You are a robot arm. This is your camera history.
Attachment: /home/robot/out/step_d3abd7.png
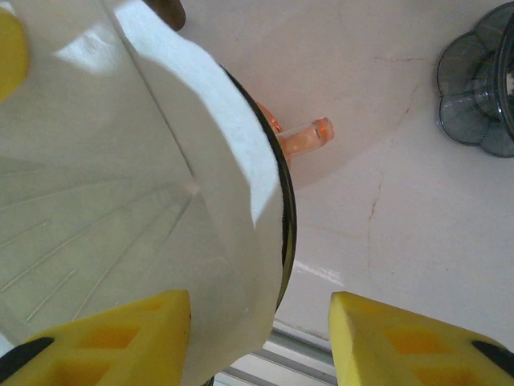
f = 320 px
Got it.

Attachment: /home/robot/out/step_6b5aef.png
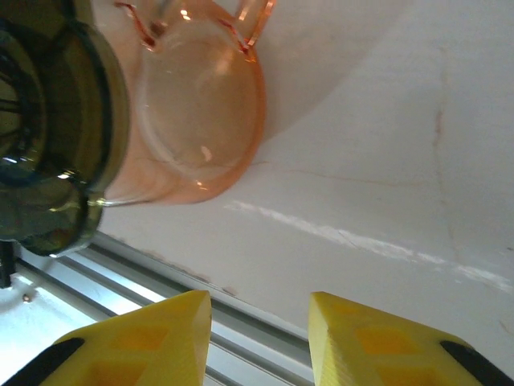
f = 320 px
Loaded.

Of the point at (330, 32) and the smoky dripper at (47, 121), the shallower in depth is the smoky dripper at (47, 121).
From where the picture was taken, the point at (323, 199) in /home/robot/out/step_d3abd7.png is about 9.6 inches away.
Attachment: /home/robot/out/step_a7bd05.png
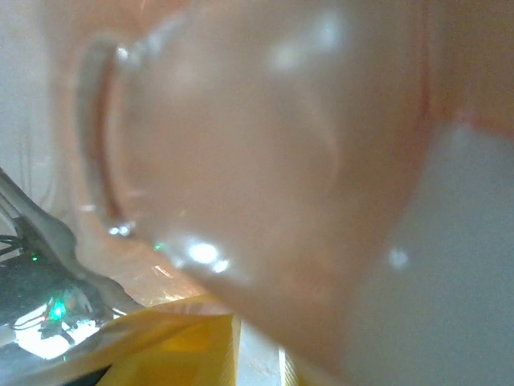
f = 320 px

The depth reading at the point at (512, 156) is 2.5 inches.
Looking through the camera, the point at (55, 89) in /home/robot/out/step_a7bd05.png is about 7.4 inches away.
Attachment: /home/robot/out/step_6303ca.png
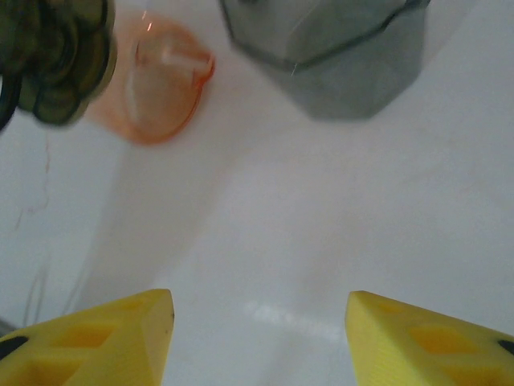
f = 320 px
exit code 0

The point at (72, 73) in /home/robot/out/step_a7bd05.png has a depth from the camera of 6.6 inches.
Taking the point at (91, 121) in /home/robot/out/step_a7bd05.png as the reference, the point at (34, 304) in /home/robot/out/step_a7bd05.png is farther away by 4.9 inches.
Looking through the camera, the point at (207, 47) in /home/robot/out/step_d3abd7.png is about 9.0 inches away.
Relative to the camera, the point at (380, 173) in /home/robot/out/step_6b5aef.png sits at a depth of 5.4 inches.
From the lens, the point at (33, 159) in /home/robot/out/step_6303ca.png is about 13.8 inches away.
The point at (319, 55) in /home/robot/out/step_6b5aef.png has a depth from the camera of 5.5 inches.
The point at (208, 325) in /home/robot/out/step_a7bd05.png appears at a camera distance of 2.7 inches.
